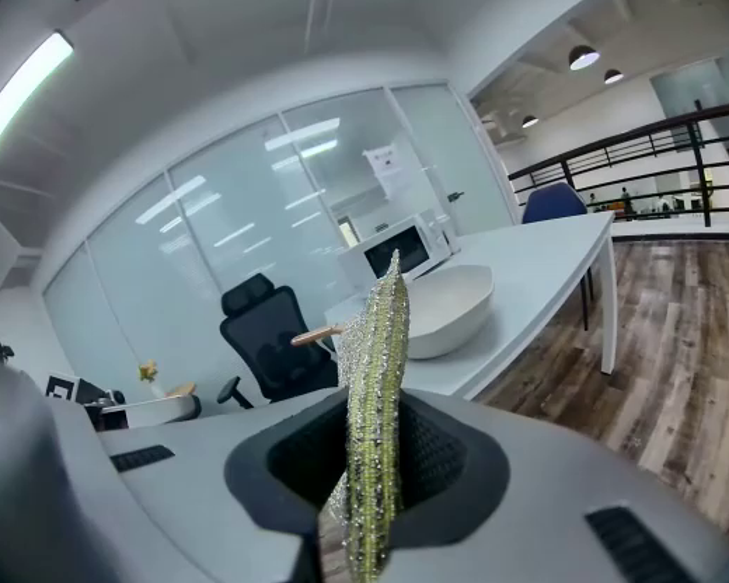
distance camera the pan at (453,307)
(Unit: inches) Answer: approximately 21.0 in
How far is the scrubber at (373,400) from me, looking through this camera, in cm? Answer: approximately 7.7 cm
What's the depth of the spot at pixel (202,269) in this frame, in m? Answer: approximately 1.450 m
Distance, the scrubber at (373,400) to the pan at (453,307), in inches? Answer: approximately 20.1 in
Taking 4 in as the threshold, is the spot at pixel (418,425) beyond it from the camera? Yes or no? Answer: no
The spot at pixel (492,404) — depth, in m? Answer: approximately 0.936 m
